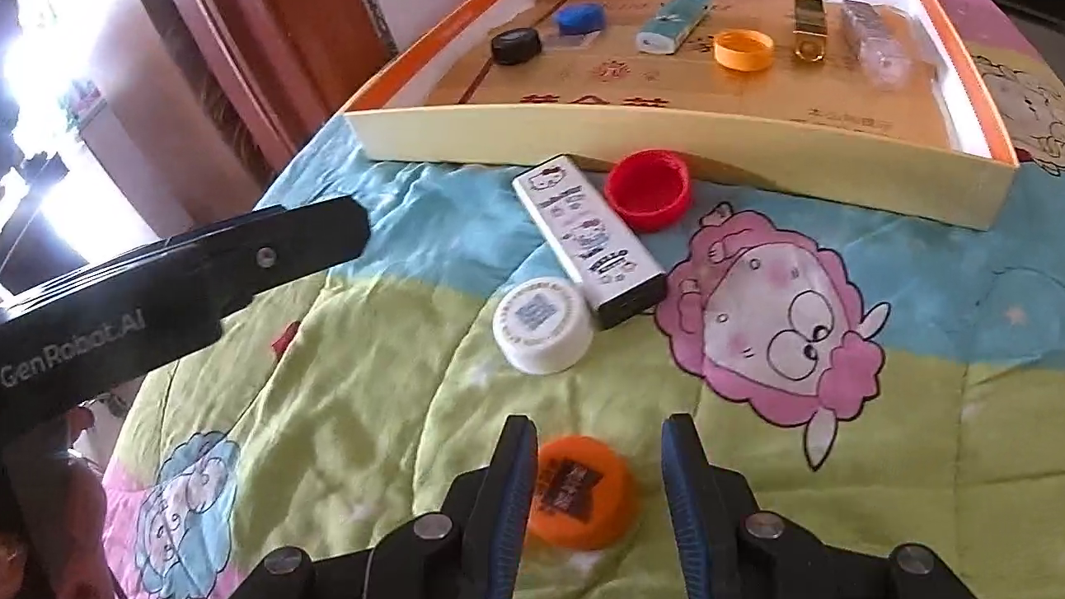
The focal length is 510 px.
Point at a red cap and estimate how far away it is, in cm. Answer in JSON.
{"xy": [650, 189], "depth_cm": 18.6}
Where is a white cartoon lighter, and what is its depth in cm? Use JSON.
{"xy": [588, 238], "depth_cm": 17.1}
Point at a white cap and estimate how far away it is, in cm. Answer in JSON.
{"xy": [543, 325], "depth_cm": 15.1}
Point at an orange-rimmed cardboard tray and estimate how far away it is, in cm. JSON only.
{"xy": [692, 144], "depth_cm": 17.8}
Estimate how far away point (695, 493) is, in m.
0.085
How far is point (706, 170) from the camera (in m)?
0.186
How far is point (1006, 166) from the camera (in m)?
0.131
